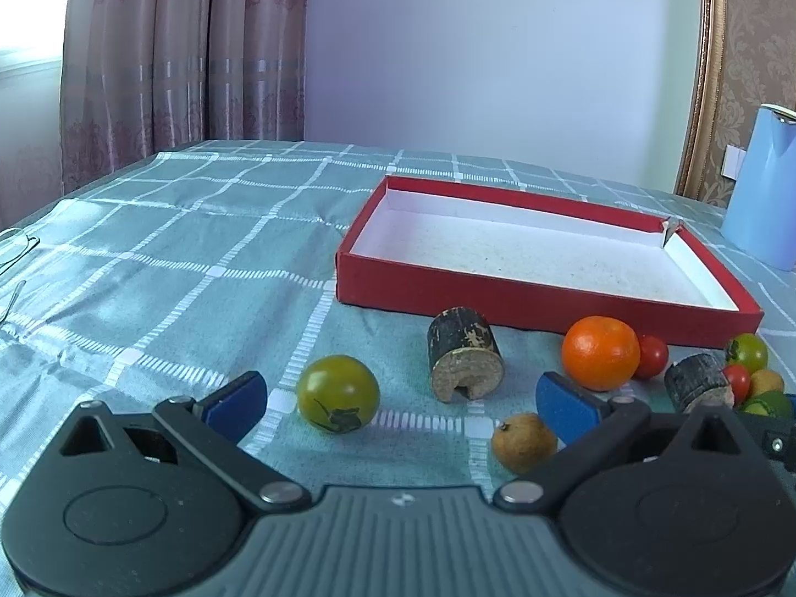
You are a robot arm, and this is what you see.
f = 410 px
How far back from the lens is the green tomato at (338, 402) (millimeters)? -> 150 mm
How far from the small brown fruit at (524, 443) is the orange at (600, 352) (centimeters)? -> 7.3 cm
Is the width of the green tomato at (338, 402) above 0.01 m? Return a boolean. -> true
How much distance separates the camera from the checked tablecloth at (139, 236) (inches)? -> 12.0 in
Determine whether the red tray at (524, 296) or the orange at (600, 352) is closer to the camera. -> the orange
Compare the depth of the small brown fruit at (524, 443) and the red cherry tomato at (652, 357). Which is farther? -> the red cherry tomato
